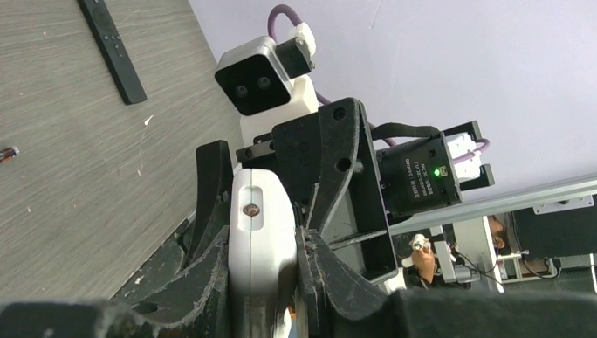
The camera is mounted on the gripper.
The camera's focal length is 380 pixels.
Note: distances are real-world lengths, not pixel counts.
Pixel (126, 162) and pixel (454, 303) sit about 509 mm from each other.
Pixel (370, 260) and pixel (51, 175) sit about 349 mm from each other.
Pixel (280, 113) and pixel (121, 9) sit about 440 mm from each other.
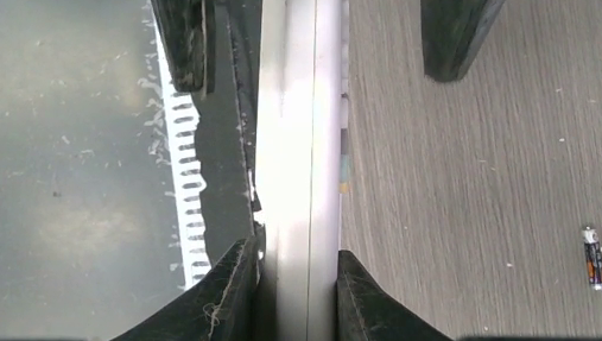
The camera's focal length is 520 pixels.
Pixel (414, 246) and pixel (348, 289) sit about 292 mm from each other.
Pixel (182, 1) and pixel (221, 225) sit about 338 mm from each other.
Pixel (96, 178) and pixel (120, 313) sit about 121 mm from each other.
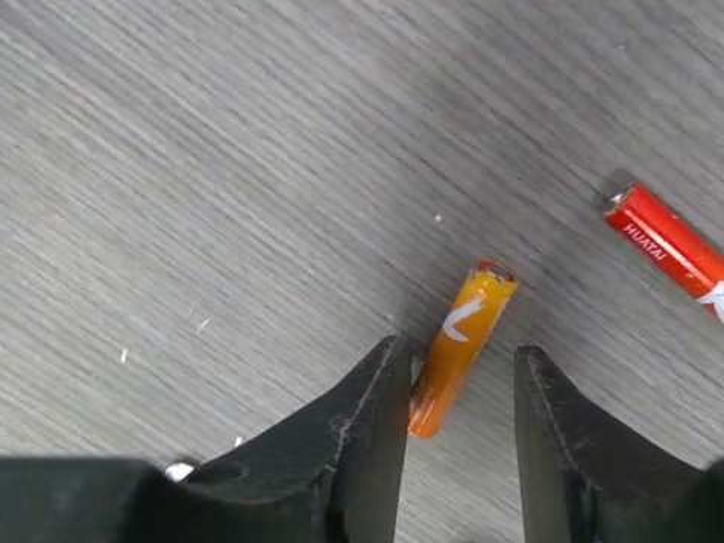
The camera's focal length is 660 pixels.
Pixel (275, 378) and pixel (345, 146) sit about 59 mm from each other.
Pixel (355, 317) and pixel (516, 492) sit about 60 mm from each other.
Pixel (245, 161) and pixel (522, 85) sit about 61 mm from each other.
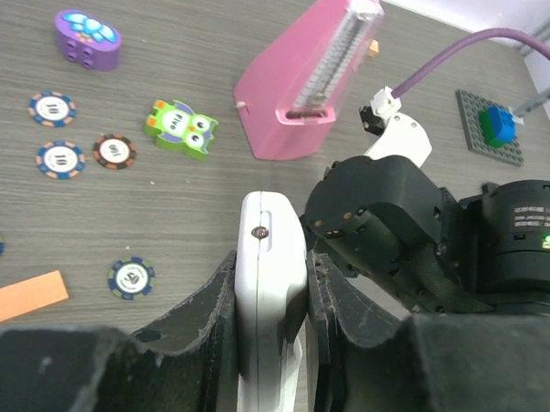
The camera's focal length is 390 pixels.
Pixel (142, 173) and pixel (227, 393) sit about 353 mm from each other.
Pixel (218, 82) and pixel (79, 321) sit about 313 mm from each other.
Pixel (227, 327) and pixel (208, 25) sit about 520 mm from each other.
